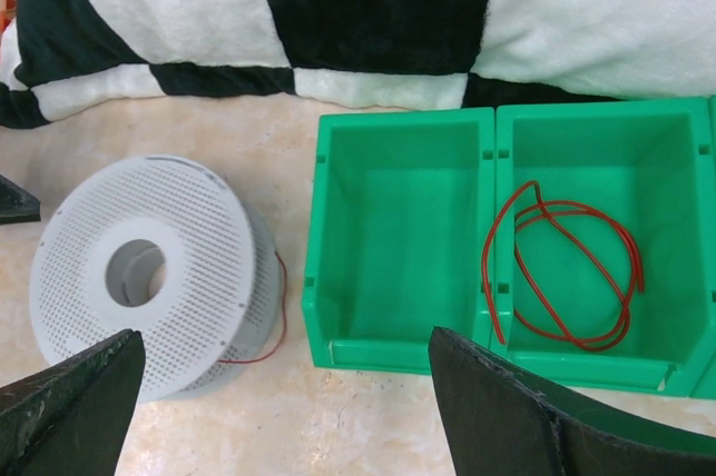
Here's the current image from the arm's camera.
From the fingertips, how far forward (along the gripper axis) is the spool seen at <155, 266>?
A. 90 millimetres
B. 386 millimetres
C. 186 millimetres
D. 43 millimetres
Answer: C. 186 millimetres
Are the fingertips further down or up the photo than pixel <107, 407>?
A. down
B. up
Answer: B. up
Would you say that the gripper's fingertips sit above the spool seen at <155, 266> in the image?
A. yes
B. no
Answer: B. no
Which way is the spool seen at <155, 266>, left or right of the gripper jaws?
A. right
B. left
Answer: B. left
